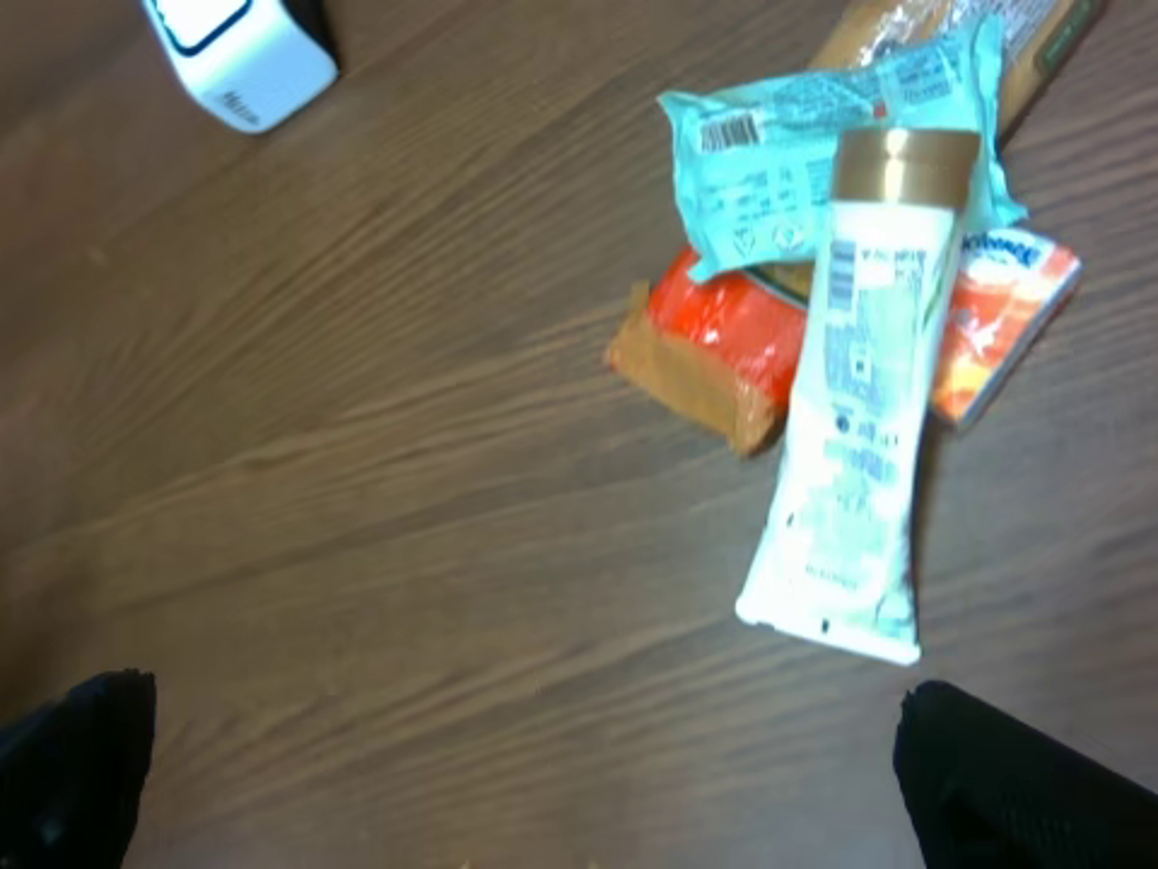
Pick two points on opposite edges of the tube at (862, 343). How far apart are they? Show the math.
Physical size ≈ 20.5 cm
Endpoints: (826, 643), (889, 132)
Apparent size = √((889 - 826)² + (643 - 132)²) = 515 px
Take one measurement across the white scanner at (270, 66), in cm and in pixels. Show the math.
Physical size ≈ 10.0 cm
Endpoints: (174, 66), (336, 66)
Apparent size = 336 - 174 = 162 px
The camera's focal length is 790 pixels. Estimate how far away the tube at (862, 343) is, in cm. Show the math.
Depth = focal length × physical size / apparent size = 790 × 20.5 / 515 = 31.4 cm
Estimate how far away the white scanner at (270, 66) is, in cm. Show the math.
Depth = focal length × physical size / apparent size = 790 × 10.0 / 162 = 48.8 cm
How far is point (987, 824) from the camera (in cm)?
7.8
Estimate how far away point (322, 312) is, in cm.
50.1
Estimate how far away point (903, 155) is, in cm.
26.3
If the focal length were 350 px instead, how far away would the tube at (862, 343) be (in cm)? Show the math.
Depth = focal length × physical size / apparent size = 350 × 20.5 / 515 = 13.9 cm
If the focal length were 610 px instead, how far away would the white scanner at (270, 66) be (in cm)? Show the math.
Depth = focal length × physical size / apparent size = 610 × 10.0 / 162 = 37.7 cm
